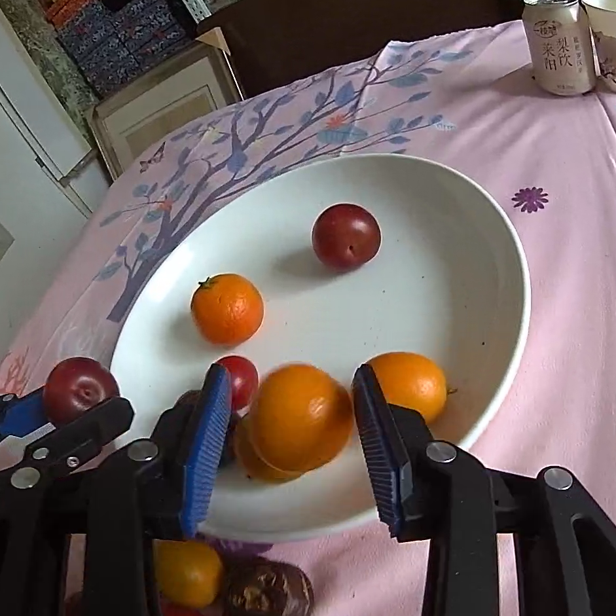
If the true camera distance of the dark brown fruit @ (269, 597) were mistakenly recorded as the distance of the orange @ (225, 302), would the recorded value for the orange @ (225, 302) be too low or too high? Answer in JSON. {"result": "too low"}
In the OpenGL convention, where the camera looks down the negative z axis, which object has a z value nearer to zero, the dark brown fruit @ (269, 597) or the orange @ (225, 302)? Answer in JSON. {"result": "the dark brown fruit"}
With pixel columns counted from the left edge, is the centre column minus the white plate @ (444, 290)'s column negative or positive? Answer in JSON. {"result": "negative"}
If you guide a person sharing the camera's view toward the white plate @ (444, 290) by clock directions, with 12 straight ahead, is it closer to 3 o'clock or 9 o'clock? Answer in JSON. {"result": "3 o'clock"}
